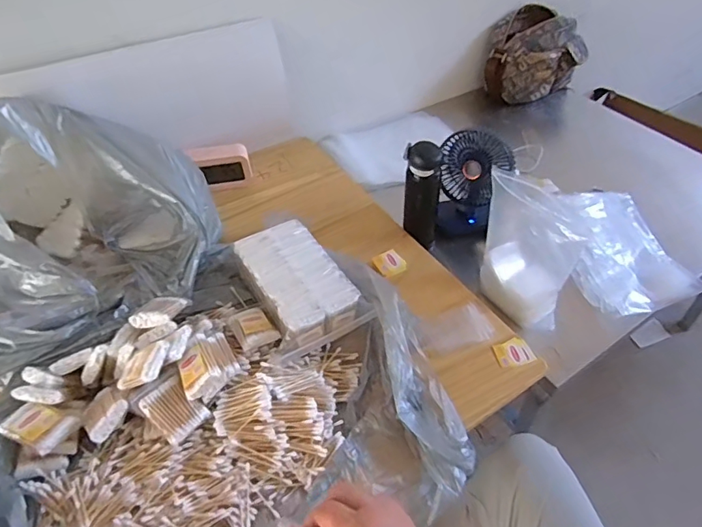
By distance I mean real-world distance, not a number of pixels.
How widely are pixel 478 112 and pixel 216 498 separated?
1.266 metres

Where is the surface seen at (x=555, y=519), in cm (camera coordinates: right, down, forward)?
(25.0, 31.3, 58.1)

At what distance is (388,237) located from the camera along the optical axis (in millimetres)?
935

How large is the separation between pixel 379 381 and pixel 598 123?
1.175 m

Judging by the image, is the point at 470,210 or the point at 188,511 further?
the point at 470,210

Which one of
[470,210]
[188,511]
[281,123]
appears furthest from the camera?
[281,123]

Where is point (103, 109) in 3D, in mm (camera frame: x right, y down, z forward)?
(-470, -295, 976)

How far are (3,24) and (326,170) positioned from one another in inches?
24.11

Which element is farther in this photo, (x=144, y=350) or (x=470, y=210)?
(x=470, y=210)

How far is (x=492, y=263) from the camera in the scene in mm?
817

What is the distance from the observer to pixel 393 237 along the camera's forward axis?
3.058ft

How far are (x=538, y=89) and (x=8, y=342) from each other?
1.353 m

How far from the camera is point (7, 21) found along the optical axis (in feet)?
2.959

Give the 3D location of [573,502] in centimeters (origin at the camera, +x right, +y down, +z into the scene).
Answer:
(28.3, 30.4, 60.3)

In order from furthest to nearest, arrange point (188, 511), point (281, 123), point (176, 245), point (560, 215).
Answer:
1. point (281, 123)
2. point (176, 245)
3. point (560, 215)
4. point (188, 511)

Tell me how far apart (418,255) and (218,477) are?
0.487 meters

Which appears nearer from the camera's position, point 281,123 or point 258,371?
point 258,371

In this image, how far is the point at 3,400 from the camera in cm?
67.7

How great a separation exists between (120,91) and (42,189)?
24.4 cm

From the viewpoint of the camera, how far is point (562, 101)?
1454mm

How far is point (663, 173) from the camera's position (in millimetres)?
1280

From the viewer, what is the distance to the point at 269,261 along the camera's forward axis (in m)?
0.779

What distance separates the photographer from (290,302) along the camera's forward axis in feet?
2.368
